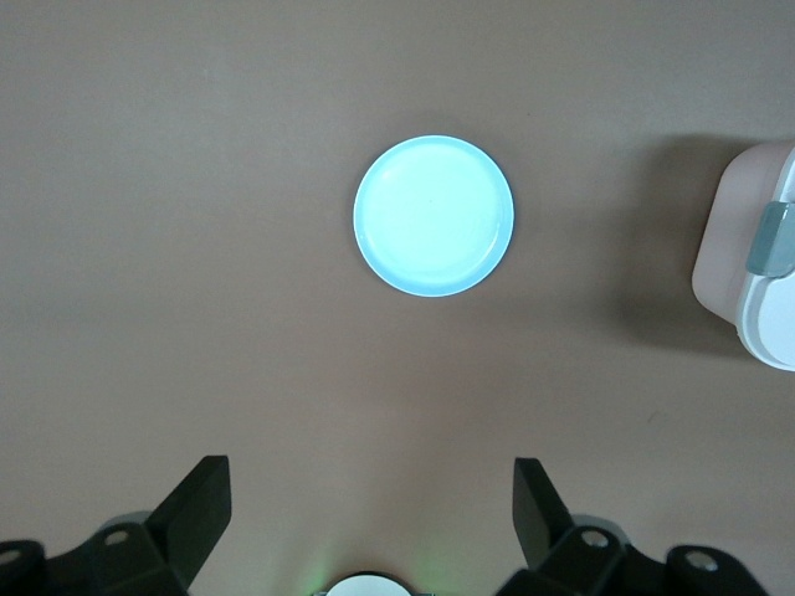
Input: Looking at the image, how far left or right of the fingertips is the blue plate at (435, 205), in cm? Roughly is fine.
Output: 5 centimetres to the right, roughly.
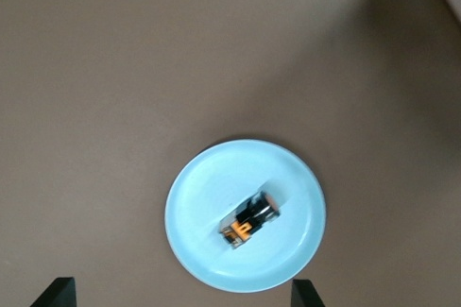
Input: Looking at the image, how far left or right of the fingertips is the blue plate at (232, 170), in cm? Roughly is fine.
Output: 4 centimetres to the right, roughly.
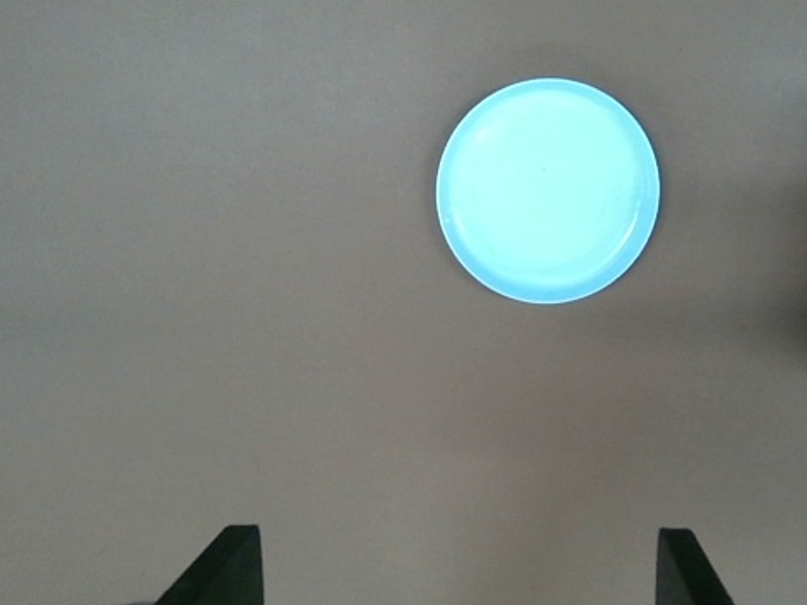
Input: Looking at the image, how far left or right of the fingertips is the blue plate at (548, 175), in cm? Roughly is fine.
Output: 5 centimetres to the right, roughly.
